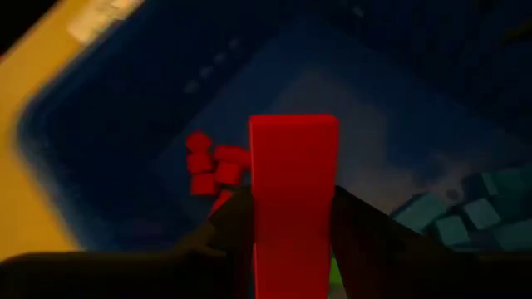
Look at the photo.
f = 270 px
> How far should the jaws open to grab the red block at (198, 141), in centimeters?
About 4.1 centimeters, judging by the image.
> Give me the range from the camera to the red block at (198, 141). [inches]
I'd estimate 16.9 inches.
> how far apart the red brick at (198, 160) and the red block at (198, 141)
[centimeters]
About 3.9 centimeters, straight-line.
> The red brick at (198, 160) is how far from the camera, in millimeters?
Estimated at 403 millimeters.
